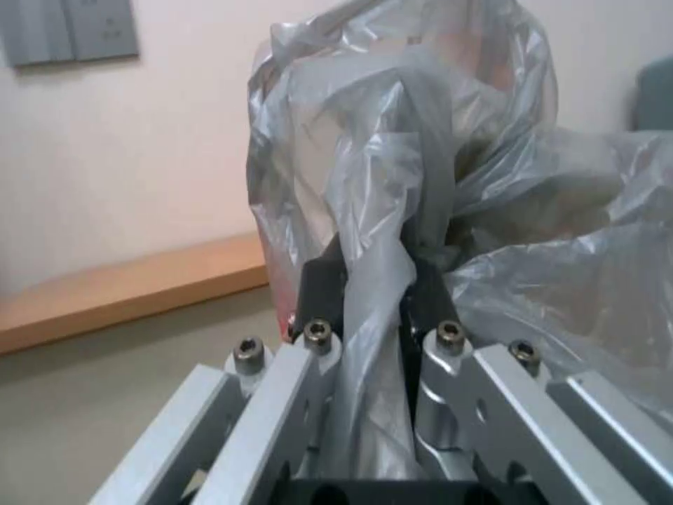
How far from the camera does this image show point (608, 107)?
2.585 feet

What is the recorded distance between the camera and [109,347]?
0.262 m

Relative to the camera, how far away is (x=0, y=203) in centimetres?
51.2

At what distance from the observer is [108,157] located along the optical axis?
54.6 cm

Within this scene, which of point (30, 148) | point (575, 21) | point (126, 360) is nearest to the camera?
point (126, 360)

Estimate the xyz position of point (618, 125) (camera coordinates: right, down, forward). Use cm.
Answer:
(66.2, -22.4, 79.6)

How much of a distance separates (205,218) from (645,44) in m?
1.035

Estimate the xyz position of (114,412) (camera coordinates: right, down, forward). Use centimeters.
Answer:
(-17.2, 9.2, 26.2)

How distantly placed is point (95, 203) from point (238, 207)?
8.68 inches

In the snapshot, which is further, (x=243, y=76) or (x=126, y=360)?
(x=243, y=76)

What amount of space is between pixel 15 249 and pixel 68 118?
170mm

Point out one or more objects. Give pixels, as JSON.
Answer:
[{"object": "bag", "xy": [371, 294]}]

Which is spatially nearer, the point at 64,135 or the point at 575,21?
the point at 64,135

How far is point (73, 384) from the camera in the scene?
0.255m

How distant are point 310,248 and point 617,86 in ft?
3.184

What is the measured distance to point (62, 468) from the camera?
258 millimetres

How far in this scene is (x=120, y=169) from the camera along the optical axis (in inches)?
21.68

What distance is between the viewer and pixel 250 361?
94mm
